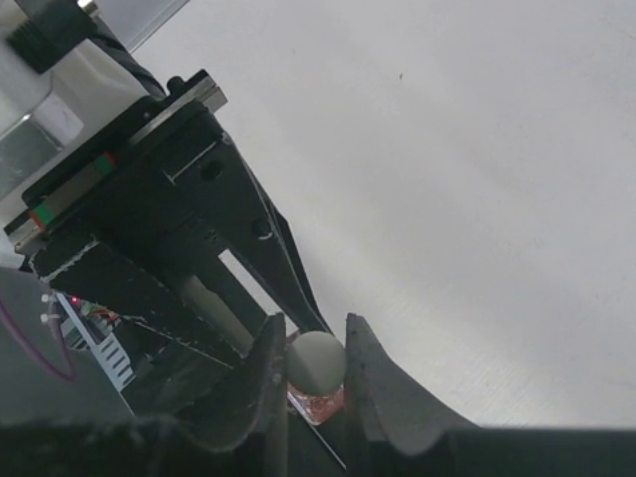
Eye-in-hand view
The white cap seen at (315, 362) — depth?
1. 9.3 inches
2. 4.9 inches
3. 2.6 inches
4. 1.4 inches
2.
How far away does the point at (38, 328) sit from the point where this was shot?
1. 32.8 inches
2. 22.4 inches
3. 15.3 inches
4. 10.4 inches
2.
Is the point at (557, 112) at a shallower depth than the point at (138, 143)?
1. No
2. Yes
1.
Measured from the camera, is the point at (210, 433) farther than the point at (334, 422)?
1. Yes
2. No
2.
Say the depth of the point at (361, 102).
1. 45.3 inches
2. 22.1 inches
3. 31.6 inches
2.
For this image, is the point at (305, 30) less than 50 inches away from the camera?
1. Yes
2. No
1.
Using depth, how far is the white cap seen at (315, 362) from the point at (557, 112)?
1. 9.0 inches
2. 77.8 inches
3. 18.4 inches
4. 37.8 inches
3.
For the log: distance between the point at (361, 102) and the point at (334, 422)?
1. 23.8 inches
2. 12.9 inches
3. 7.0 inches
2.
